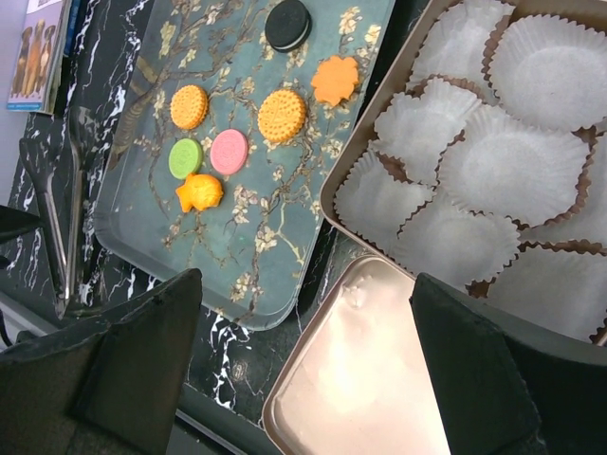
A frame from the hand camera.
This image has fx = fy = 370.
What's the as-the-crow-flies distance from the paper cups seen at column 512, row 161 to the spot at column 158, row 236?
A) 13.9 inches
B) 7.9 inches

A) 13.9 inches

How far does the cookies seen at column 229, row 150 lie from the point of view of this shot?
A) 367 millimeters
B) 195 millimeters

A) 367 millimeters

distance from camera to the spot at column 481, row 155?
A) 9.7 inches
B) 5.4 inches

A) 9.7 inches

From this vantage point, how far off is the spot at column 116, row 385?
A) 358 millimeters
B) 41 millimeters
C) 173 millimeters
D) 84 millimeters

D) 84 millimeters

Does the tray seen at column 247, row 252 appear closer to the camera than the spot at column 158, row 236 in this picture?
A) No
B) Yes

B) Yes

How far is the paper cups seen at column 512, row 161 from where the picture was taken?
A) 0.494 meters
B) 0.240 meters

B) 0.240 meters

